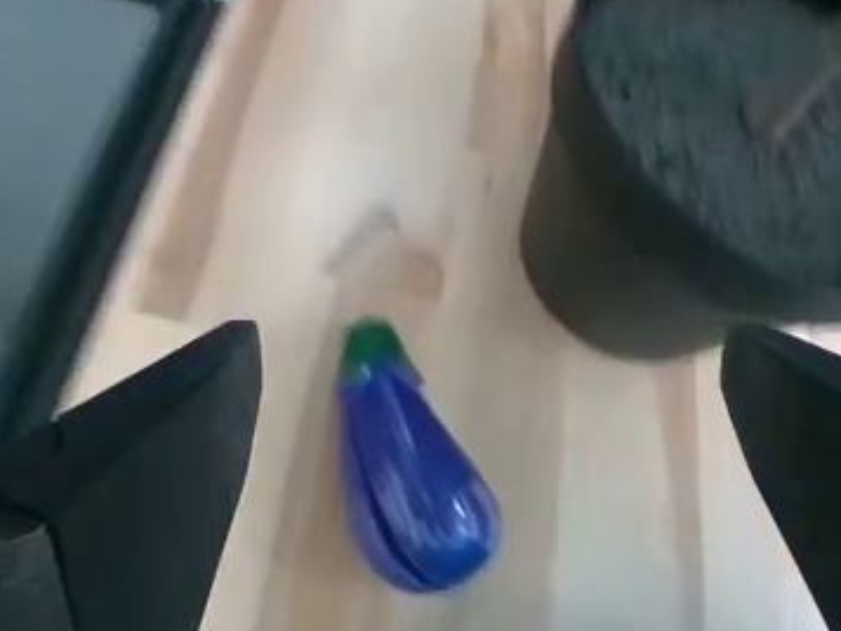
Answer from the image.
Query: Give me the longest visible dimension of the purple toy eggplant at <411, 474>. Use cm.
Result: 6
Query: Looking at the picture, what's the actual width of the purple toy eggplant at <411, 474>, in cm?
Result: 3
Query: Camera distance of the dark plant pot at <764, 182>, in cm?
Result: 19
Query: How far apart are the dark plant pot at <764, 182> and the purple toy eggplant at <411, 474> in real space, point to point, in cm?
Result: 11
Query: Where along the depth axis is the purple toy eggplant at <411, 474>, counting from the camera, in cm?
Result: 19
